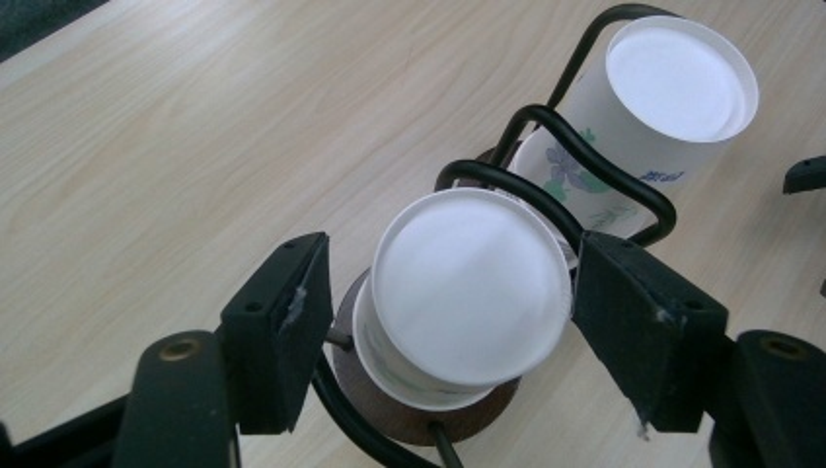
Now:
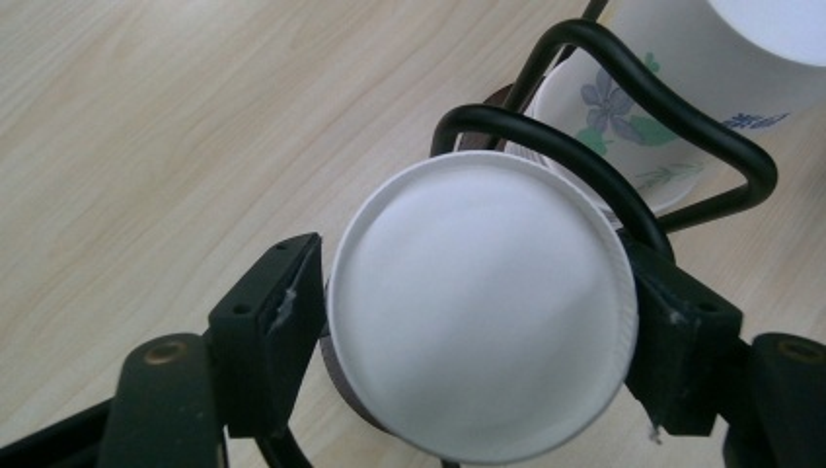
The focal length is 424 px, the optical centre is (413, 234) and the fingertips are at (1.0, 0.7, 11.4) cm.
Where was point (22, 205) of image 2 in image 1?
[84, 233]
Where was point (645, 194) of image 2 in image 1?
[599, 232]
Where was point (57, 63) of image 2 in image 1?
[123, 119]
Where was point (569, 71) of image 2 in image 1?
[538, 138]
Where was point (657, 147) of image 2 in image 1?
[600, 194]
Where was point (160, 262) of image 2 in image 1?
[197, 284]
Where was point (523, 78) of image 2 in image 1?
[502, 144]
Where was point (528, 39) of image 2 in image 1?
[510, 112]
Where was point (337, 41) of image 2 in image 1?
[355, 108]
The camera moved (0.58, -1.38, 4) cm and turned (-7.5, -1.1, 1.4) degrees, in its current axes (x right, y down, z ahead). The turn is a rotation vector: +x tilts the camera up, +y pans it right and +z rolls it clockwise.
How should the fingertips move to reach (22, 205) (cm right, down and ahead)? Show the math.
Match in image 1: (84, 233)
Lens distortion: small
Without the rotation = (84, 233) rotated by (7.5, 1.1, -1.4) degrees = (94, 186)
Disparity in x = 94 - 22 = 72 px
Pixels from centre = 94 - 413 = -319 px
Depth = (focal length * move right - pixels from centre * move ahead) / disparity = (424 * 0.58 - (-319) * 4) / 72 = (245.92 - (-1276)) / 72 = 1521.92 / 72 = 21.1 cm
Right of the camera ≈ -19.7 cm
Down from the camera ≈ -1.4 cm
From the fingertips = (right, down, depth) - fingertips = (-19.7, -1.4, 21.1) - (1.0, 0.7, 11.4) = (-20.7, -2.1, 9.7) cm
Between the fingers? no
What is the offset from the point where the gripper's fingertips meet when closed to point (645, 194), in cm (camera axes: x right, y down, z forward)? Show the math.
Match in image 1: (599, 232)
Lens distortion: small
Without the rotation = (599, 232) rotated by (7.5, 1.1, -1.4) degrees = (610, 171)
Disparity in x = 610 - 645 = -35 px
Pixels from centre = 610 - 413 = 197 px
Depth = (focal length * move right - pixels from centre * move ahead) / disparity = (424 * 0.58 - 197 * 4) / (-35) = (245.92 - 788) / (-35) = -542.08 / (-35) = 15.5 cm
Right of the camera = (x - centre x) * depth / focal length = (645 - 413) * 15.5 / 424 = 8.5 cm
Down from the camera = (y - centre y) * depth / focal length = (194 - 234) * 15.5 / 424 = -1.5 cm
From the fingertips = (right, down, depth) - fingertips = (8.5, -1.5, 15.5) - (1.0, 0.7, 11.4) = (7.5, -2.2, 4.1) cm
Between the fingers? no
